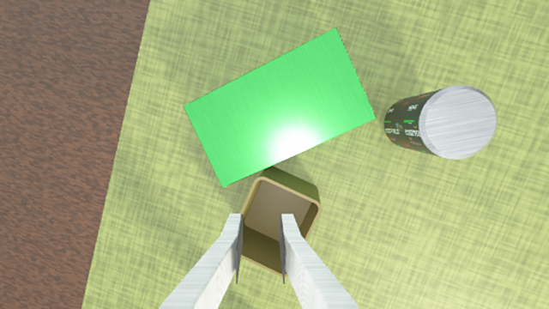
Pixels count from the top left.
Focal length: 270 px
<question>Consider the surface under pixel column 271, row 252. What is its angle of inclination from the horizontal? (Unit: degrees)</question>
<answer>~90 deg</answer>
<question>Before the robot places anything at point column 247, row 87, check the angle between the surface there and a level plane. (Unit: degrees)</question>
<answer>~0 deg</answer>
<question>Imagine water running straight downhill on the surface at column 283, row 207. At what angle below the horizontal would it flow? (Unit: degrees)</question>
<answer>~0 deg</answer>
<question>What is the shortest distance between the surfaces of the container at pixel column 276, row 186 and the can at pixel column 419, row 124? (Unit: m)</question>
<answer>~0.12 meters</answer>
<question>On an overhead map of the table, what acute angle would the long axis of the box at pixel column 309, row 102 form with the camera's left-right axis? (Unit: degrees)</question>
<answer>~25 deg</answer>
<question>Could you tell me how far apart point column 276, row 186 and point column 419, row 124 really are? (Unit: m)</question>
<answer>~0.20 meters</answer>
